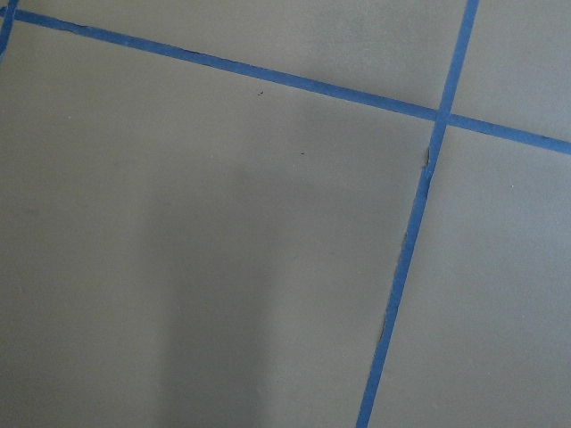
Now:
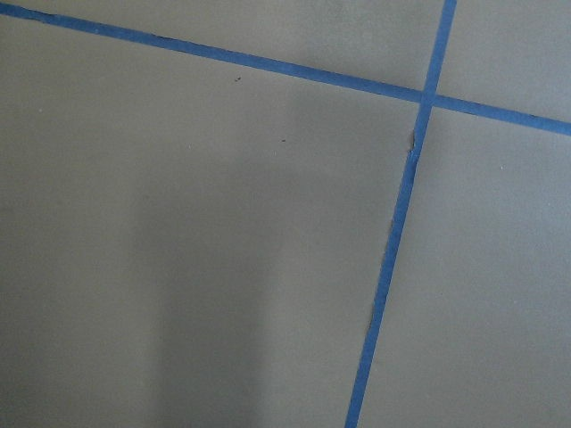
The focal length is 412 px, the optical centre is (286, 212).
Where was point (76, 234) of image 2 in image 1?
[99, 237]
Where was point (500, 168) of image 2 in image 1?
[511, 186]
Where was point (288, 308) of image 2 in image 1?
[302, 315]
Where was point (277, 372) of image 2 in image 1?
[290, 377]
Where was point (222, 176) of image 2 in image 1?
[242, 186]
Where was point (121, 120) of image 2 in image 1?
[147, 129]
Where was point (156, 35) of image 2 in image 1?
[183, 49]
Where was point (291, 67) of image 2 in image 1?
[312, 83]
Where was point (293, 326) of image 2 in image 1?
[306, 333]
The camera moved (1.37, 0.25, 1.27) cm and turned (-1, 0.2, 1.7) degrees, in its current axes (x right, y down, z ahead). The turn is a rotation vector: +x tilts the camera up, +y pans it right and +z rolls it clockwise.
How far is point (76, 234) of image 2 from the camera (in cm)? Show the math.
Same point in image 1: (99, 237)
Lens distortion: small
With the camera's turn undone = (99, 237) rotated by (1, -0.2, -1.7) degrees = (98, 235)
Disparity in x = 98 - 76 = 22 px
Pixels from centre = 98 - 286 = -188 px
Depth = (focal length * move right - pixels from centre * move ahead) / disparity = (412 * 1.37 - (-188) * 1.27) / 22 = (564.44 - (-238.76)) / 22 = 803.2 / 22 = 36.5 cm
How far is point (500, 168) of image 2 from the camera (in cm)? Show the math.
Same point in image 1: (511, 186)
Lens distortion: small
With the camera's turn undone = (511, 186) rotated by (1, -0.2, -1.7) degrees = (508, 172)
Disparity in x = 508 - 500 = 8 px, too small to triangulate
Estimated depth ≈ 34.4 cm
